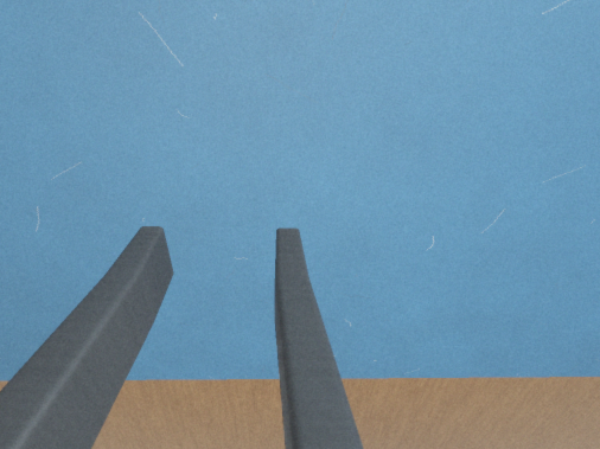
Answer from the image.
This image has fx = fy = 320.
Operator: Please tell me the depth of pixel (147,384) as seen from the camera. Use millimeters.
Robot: 1449
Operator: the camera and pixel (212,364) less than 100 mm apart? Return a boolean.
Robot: False
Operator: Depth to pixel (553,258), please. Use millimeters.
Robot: 207
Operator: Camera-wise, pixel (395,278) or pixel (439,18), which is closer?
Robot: pixel (439,18)
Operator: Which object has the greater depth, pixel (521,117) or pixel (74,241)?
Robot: pixel (74,241)
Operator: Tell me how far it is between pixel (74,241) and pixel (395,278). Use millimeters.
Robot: 193
